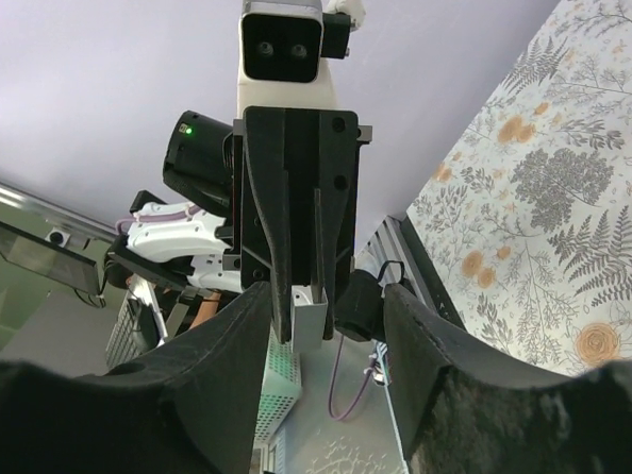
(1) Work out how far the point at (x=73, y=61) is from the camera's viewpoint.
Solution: 27.4 inches
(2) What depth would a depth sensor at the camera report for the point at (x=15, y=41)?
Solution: 26.7 inches
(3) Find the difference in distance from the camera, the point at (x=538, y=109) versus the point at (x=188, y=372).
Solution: 20.1 inches
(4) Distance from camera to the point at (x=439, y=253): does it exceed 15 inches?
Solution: Yes
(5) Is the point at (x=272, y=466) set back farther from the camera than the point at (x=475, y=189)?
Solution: Yes
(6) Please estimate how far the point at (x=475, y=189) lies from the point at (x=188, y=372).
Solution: 25.1 inches
